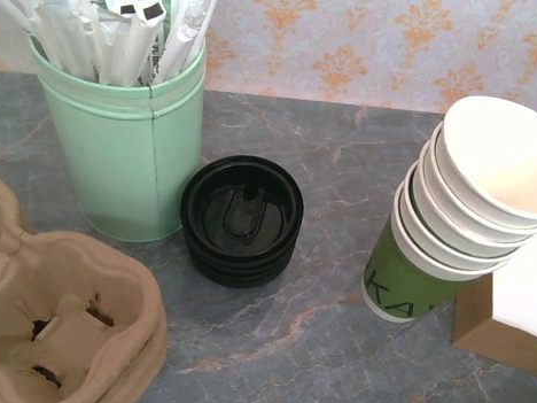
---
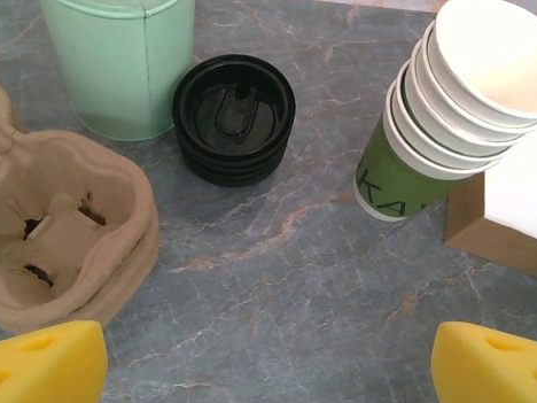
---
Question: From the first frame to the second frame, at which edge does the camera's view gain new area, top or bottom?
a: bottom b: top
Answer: a: bottom

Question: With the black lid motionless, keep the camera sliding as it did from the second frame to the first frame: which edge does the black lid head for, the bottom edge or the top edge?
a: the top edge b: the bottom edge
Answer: b: the bottom edge

